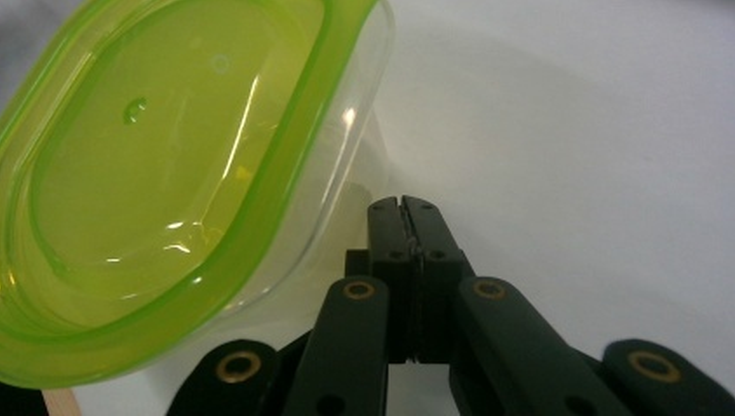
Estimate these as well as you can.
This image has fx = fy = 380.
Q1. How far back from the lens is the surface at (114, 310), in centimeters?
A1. 14.2 centimeters.

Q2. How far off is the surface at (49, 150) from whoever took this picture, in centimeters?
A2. 19.4 centimeters.

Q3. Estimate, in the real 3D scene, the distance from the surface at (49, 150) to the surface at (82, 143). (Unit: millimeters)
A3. 21 millimeters.

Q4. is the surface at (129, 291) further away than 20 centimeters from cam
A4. No.

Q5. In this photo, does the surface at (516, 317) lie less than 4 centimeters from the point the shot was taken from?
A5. No.

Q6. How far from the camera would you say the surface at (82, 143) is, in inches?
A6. 7.4 inches.

